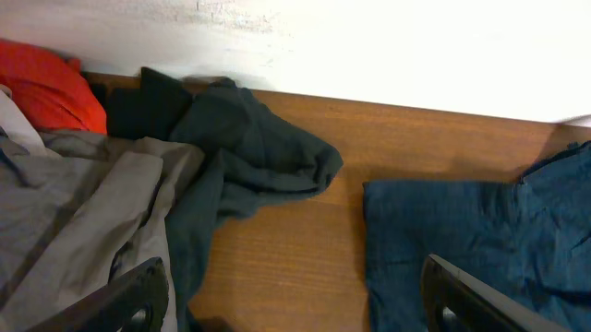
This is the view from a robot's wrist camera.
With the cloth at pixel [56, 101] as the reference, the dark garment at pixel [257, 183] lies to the right in the picture.
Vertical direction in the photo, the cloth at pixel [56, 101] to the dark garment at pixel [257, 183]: down.
